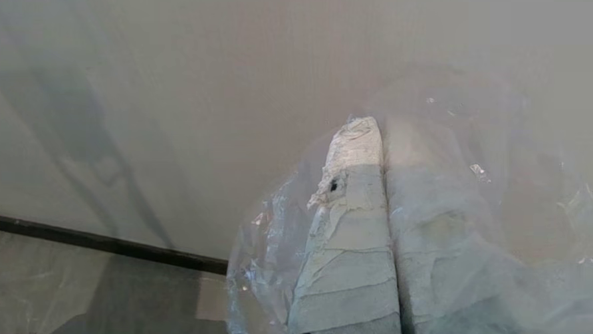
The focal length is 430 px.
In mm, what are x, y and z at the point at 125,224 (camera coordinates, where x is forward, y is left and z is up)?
(807, 303, -102)

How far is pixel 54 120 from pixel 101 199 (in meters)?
0.190

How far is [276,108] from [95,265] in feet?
2.011

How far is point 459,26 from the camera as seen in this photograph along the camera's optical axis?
0.335m

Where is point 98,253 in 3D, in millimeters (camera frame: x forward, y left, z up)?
(900, 391, -172)

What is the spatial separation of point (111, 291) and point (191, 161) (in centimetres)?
41.2

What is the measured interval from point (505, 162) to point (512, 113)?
0.068 m

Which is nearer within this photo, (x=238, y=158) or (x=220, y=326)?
(x=238, y=158)

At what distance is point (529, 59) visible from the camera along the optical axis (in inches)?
13.39

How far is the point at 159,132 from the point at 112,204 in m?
0.263

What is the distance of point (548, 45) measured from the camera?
0.326 m

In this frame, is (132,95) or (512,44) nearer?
(512,44)

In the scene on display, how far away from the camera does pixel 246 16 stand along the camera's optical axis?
0.385 meters

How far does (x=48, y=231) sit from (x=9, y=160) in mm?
240

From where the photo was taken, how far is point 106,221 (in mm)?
817

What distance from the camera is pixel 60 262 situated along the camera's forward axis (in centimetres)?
89.4

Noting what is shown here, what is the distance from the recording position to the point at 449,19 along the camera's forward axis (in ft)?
1.095

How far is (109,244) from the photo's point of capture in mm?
886

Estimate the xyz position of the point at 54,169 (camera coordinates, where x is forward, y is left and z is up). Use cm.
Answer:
(70.5, 37.2, -0.4)

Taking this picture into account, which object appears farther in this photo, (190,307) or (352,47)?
(190,307)

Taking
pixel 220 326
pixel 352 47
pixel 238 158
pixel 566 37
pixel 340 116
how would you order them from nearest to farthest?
pixel 566 37 → pixel 352 47 → pixel 340 116 → pixel 238 158 → pixel 220 326

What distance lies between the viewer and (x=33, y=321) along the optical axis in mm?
825

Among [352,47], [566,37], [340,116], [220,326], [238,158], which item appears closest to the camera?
[566,37]
